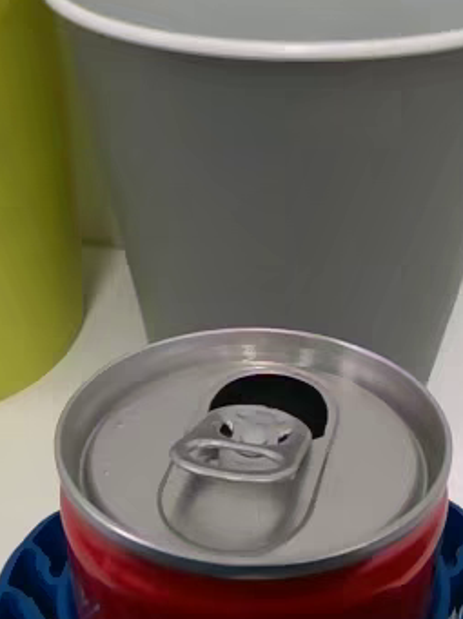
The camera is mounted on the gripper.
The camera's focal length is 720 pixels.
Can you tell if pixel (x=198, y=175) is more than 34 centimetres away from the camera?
no
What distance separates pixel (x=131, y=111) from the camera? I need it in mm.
246 millimetres
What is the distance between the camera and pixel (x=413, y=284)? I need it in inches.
11.7 inches
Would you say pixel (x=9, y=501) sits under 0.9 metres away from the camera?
yes
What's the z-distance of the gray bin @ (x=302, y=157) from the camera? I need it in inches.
9.3 inches
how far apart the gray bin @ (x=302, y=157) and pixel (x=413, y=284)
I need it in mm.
89 millimetres
